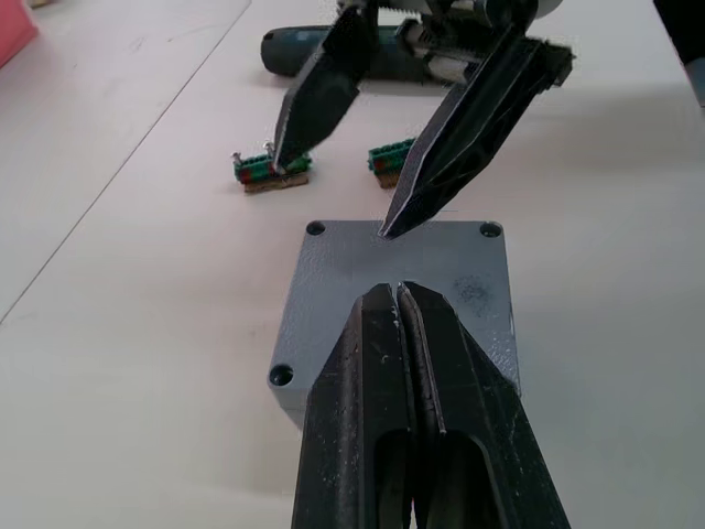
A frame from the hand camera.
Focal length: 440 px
Guess how far the spot at column 311, row 297 is from the lens. I need it in cm.
Looking through the camera, the spot at column 311, row 297 is about 15.1cm away.
Between the spot at column 4, row 269 and the spot at column 366, row 28, what's the distance? I need it in cm.
A string stretched from the spot at column 4, row 269 to the spot at column 366, row 28 would measure 26.2cm.
So how far away from us is the spot at column 400, row 348 in this picture? I need it in cm.
The camera is separated from the spot at column 400, row 348 by 6.9cm.
From the camera's point of view, is the spot at column 366, row 28 or the spot at column 274, row 180 farther away?
Between the spot at column 366, row 28 and the spot at column 274, row 180, the one that lies farther from the camera is the spot at column 274, row 180.
Quick one: depth of the spot at column 4, row 269? I need it in cm.
Looking through the camera, the spot at column 4, row 269 is about 26.7cm away.
which one is more distant the spot at column 312, row 98 or the spot at column 376, row 184
When the spot at column 312, row 98 and the spot at column 376, row 184 are compared by camera distance, the farther is the spot at column 376, row 184.
